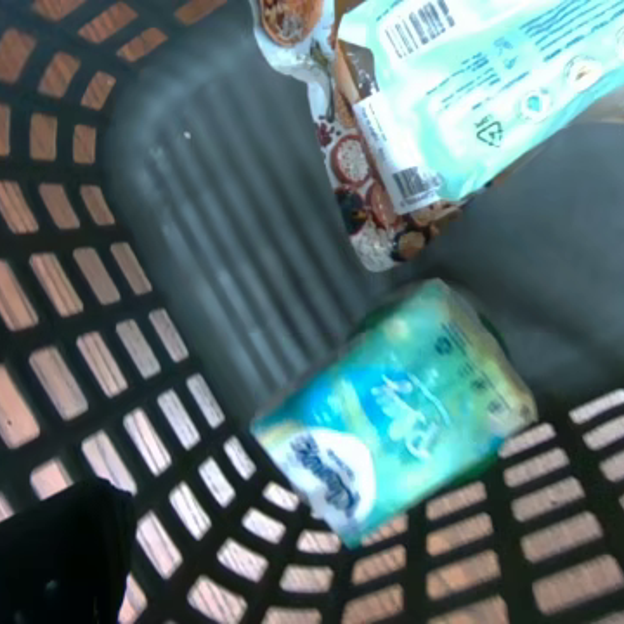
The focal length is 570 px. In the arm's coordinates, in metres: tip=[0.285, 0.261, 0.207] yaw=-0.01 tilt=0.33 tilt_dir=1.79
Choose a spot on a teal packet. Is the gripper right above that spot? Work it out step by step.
Teal packet: pixel (403, 416)
Where the gripper would land: (411, 399)
Error right in the picture ~ -0.002 m
Error up in the picture ~ -0.005 m
Picture right, in the arm's axes = (cos(yaw), sin(yaw)) = (cos(-0.01), sin(-0.01)) = (1.000, -0.010)
Picture up, in the arm's axes = (-sin(yaw), cos(yaw)) = (0.010, 1.000)
Move = error right * picture right + error up * picture up = -0.002 * (1.000, -0.010) + (-0.005) * (0.010, 1.000) = (-0.002, -0.005) m
New position = tip + move = (0.285, 0.261) + (-0.002, -0.005) = (0.283, 0.256) m
Length of the move = sqrt((-0.002)**2 + (-0.005)**2) = 0.005 m
Lined up (within 0.02 m)? 0.005 < 0.02, so yes
